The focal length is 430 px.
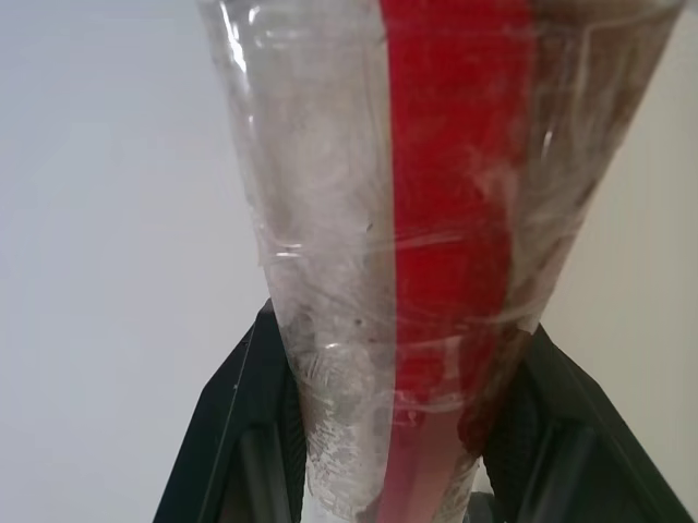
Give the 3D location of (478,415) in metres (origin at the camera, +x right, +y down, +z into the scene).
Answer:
(0.020, 0.023, 0.067)

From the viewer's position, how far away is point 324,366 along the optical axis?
6.6 cm

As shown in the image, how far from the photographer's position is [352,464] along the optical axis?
0.076 m

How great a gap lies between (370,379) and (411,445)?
0.046 feet

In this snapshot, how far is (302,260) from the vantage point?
0.204ft

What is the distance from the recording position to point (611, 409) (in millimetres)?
67

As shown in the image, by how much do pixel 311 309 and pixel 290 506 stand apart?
34 millimetres

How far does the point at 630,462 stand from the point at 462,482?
0.027 m

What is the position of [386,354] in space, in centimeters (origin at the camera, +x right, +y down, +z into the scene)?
(0.6, 1.3, 6.3)

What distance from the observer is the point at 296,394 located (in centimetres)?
7.0

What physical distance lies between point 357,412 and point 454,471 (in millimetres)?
21

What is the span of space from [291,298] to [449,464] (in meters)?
0.039

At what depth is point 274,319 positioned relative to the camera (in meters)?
0.076

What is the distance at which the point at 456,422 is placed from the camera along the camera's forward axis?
0.066 m

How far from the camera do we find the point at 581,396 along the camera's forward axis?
2.59 inches

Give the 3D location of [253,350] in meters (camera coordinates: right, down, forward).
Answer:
(-0.016, 0.014, 0.071)

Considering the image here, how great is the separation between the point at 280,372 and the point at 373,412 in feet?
0.053

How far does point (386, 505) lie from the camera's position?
8.0 centimetres
